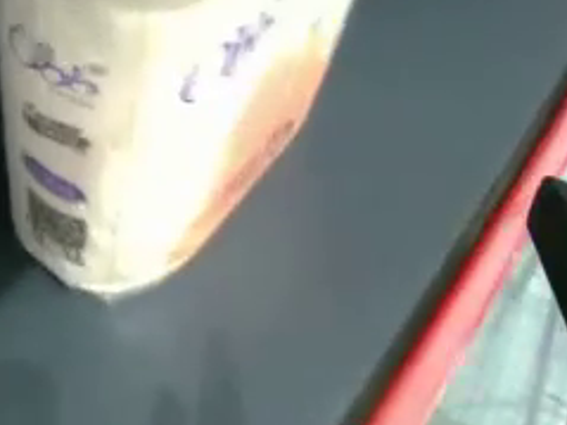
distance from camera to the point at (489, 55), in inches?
15.7 inches
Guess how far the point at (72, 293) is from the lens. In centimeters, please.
29.6 centimeters
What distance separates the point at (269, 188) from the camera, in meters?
0.335 meters
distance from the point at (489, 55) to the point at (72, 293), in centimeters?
23.4 centimeters
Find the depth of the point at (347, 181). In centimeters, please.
34.2 centimeters
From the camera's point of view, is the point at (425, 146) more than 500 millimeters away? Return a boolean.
False
